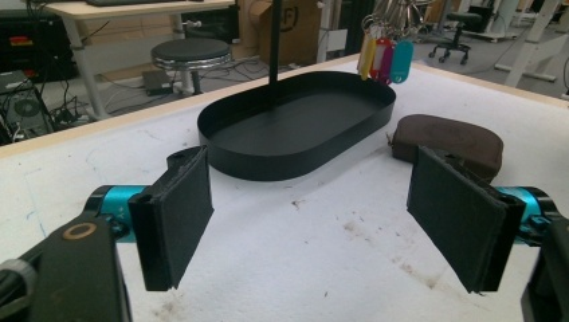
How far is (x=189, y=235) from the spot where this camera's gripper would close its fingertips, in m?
0.050

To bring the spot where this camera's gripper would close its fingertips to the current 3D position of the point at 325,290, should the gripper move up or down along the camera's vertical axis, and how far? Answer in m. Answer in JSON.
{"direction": "down", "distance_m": 0.078}

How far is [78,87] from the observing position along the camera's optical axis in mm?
2012

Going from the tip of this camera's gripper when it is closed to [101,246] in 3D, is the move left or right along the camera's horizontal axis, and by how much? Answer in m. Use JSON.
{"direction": "left", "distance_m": 0.044}

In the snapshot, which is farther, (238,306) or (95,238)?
(238,306)

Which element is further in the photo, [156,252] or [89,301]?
[156,252]

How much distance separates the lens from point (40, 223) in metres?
0.232

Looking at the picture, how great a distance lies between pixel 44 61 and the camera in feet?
6.621

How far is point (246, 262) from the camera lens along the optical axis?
0.208 m

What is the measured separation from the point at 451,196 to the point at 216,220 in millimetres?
192

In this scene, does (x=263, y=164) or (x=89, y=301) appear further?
(x=263, y=164)

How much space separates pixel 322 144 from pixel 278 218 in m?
0.091

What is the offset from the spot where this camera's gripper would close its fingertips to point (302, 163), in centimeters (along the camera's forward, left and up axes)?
(17.1, -0.8, 0.6)

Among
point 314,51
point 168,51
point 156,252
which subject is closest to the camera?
point 156,252

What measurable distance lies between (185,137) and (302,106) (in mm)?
174

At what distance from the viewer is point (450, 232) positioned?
0.085 metres

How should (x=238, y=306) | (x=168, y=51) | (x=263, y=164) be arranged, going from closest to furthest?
(x=238, y=306), (x=263, y=164), (x=168, y=51)

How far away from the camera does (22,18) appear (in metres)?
1.907

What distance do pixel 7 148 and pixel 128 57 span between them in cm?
157.0

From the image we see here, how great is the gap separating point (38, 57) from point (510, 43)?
15.707 feet

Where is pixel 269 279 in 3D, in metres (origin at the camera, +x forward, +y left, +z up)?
(0.198, 0.011, -0.081)

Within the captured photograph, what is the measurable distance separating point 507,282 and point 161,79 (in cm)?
231.6

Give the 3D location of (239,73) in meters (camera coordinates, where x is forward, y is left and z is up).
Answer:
(2.485, 0.385, 0.751)

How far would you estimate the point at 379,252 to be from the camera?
0.219m

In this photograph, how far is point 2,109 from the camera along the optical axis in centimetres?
120.9

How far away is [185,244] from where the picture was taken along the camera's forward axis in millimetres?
79

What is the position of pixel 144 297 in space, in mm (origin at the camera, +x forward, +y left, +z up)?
(184, 89, -87)
